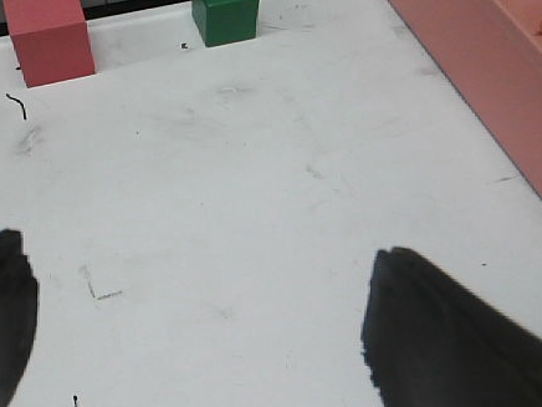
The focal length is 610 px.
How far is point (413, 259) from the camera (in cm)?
10.1
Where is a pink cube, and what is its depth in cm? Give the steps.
Pixel: (45, 16)
Opposite edges: (11, 38), (86, 23)
Size in the image = √((86 − 11)² + (38 − 23)²) = 76 px
Physical size ≈ 5.7 cm
Depth = focal length × physical size ÷ size in the image = 610 × 5.7 ÷ 76 = 45.8 cm
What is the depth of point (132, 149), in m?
0.476
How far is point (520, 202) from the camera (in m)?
0.452
